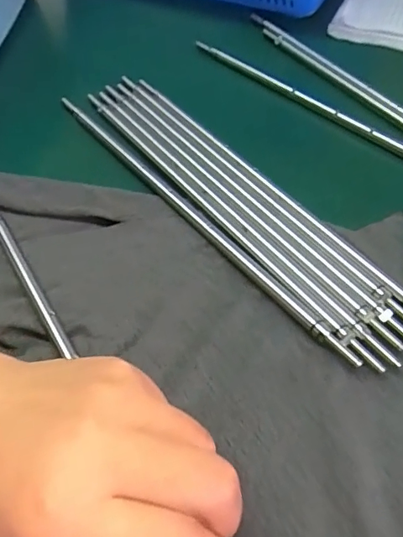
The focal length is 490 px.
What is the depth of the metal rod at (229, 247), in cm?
28.8
